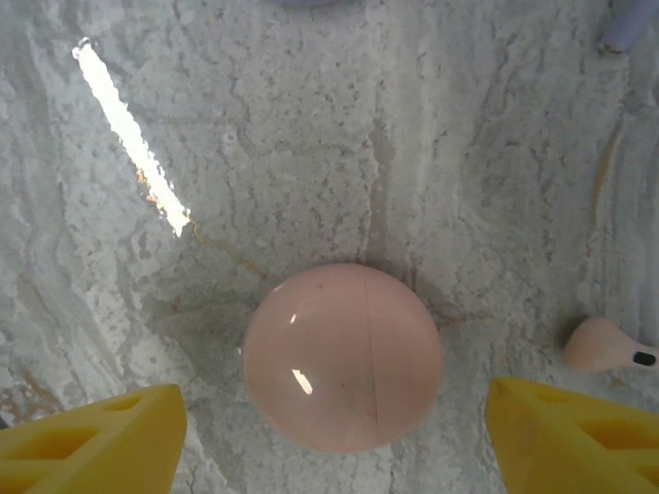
<question>How far away from the viewer does the spot at (150, 133) sit? Answer in meters.</question>
<answer>0.095 m.</answer>
<question>How far away from the viewer does the pink earbud @ (608, 345) sit? Answer in meters.</question>
<answer>0.104 m.</answer>
<question>How far away from the viewer does the pink round case @ (343, 355) sit? Answer in meters.</question>
<answer>0.096 m.</answer>
<question>How far away from the viewer does the spot at (423, 230) sit? Answer in meters.</question>
<answer>0.104 m.</answer>
<question>How far away from the viewer does the spot at (463, 69) sit? Answer in meters.</question>
<answer>0.093 m.</answer>
<question>How far away from the viewer does the spot at (166, 317) sit? Answer in meters.</question>
<answer>0.108 m.</answer>
